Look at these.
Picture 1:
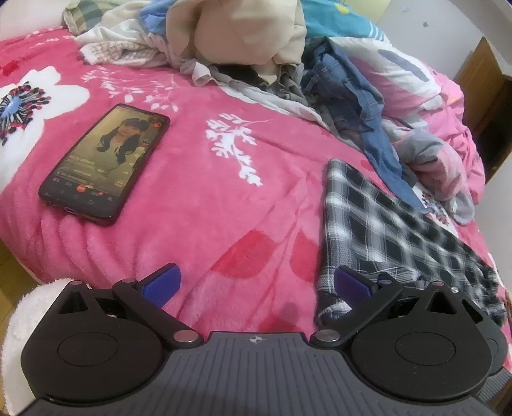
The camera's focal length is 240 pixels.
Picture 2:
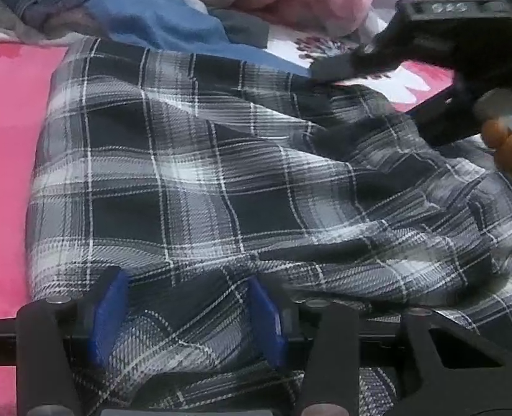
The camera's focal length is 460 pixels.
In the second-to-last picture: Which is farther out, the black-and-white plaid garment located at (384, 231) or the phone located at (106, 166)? the black-and-white plaid garment
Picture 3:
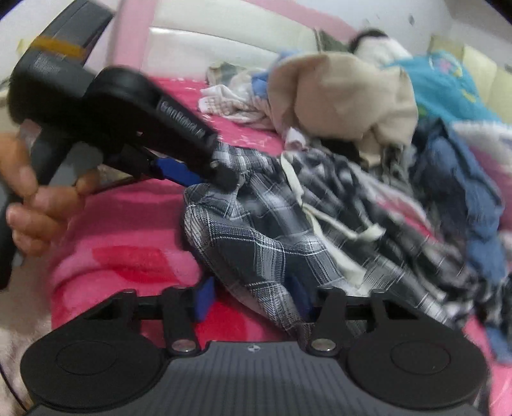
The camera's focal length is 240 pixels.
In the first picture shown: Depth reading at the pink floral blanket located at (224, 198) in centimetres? about 20.8 centimeters
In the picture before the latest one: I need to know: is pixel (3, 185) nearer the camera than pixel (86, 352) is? no
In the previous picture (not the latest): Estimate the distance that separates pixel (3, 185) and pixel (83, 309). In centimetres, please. about 14.0 centimeters
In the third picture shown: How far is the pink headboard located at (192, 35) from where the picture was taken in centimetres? about 64.3 centimeters
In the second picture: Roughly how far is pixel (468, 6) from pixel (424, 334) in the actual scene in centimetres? about 19.3 centimeters
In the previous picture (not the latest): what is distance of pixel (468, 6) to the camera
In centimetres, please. about 21.0 centimeters
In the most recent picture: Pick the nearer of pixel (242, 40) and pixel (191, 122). pixel (191, 122)
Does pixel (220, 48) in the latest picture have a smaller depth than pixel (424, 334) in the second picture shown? no
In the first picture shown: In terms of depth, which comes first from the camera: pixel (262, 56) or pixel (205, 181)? pixel (205, 181)
